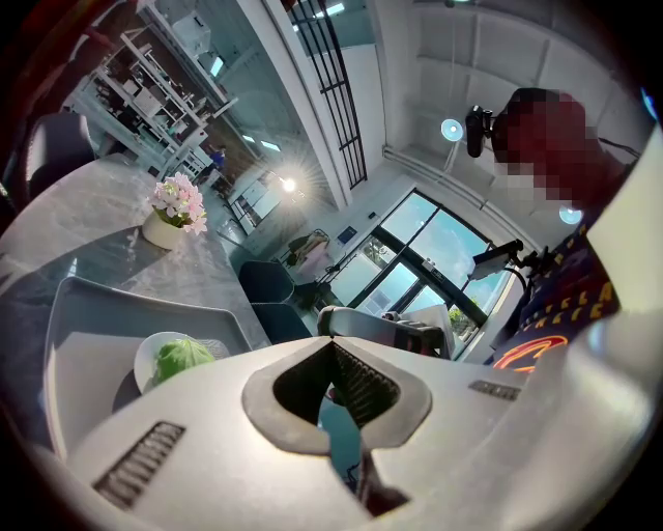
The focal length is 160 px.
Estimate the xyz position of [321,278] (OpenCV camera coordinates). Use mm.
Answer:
(-195, 364, 3412)

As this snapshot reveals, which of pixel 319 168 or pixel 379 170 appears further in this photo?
pixel 379 170

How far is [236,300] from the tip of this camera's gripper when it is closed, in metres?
0.523

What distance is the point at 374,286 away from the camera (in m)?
3.571

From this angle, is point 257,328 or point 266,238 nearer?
point 257,328

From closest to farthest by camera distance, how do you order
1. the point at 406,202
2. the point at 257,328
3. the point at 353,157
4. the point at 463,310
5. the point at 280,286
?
the point at 257,328 → the point at 280,286 → the point at 463,310 → the point at 353,157 → the point at 406,202

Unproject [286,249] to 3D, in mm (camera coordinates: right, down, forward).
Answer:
(-1109, -314, 3857)

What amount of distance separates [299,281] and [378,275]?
182.6cm

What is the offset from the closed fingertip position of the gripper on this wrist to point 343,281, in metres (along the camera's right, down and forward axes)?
(0.302, 0.421, 3.630)

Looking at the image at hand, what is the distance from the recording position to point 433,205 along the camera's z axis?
3804 mm

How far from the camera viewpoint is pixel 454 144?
103.58 inches

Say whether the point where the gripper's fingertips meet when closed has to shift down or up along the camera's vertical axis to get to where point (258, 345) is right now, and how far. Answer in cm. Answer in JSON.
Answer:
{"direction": "down", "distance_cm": 19.7}

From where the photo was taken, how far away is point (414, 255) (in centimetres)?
353.4

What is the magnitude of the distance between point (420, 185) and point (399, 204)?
3.070ft

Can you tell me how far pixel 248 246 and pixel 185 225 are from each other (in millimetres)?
4172

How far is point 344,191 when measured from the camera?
3730 millimetres

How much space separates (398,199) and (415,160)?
1.261 meters

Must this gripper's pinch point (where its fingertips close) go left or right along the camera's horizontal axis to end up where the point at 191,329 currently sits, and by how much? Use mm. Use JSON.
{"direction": "left", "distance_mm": 299}

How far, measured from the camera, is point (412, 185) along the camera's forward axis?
394.5 cm

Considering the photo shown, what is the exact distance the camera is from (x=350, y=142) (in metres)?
3.094

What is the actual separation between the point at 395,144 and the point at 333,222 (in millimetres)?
3129

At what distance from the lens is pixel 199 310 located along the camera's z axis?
295 mm

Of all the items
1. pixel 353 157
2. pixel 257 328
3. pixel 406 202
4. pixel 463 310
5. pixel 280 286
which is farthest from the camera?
pixel 406 202

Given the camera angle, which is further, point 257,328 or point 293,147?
point 293,147

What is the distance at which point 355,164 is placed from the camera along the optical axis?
3683 mm

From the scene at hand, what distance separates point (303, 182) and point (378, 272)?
3.475m

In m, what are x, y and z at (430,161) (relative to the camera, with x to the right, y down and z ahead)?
(2.938, -2.964, 3.694)
